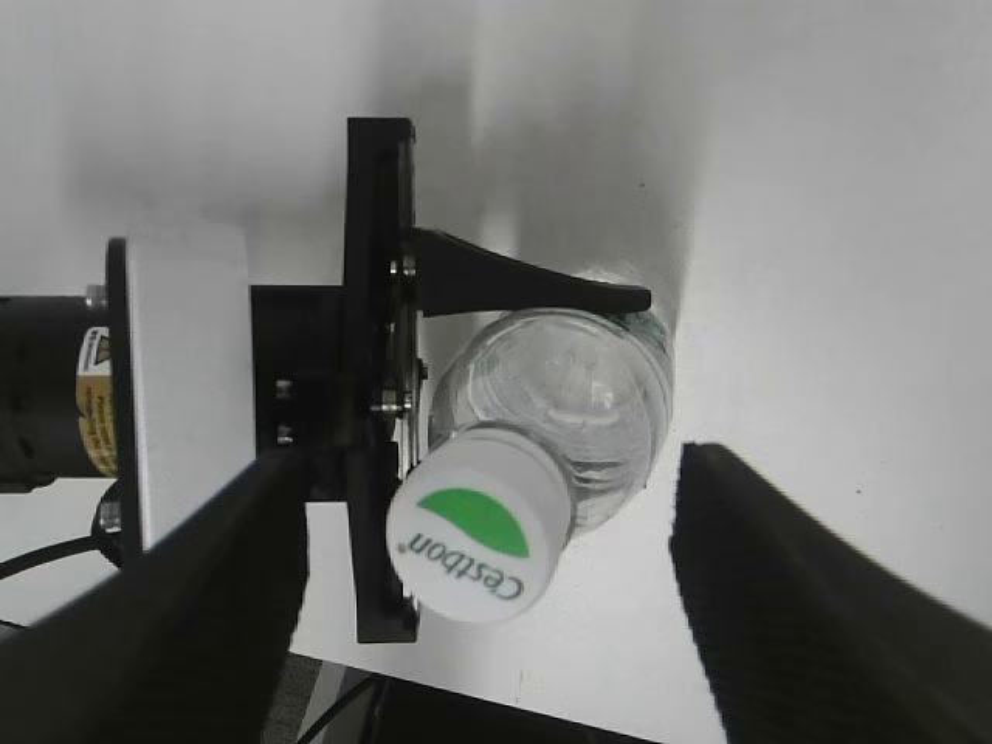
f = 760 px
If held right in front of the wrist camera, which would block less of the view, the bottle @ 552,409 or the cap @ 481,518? The cap.
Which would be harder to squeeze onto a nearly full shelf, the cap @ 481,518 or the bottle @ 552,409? The bottle.
